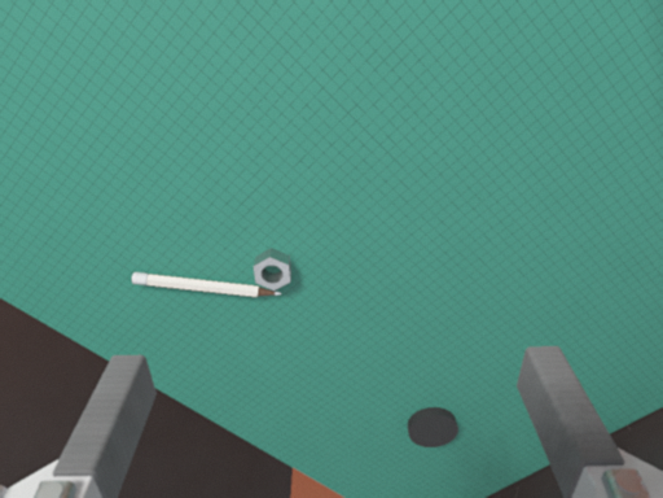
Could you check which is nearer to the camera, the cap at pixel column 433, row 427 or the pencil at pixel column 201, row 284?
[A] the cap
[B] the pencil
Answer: B
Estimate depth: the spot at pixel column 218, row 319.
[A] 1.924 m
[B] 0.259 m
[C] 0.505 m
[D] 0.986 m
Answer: C
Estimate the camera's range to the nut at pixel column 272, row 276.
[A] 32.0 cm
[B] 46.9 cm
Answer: B
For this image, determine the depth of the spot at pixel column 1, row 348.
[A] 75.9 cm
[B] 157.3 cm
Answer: A
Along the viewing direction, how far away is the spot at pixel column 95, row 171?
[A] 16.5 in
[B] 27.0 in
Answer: A
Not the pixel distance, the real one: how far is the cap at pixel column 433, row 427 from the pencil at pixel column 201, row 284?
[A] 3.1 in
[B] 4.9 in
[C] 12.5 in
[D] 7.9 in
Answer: C
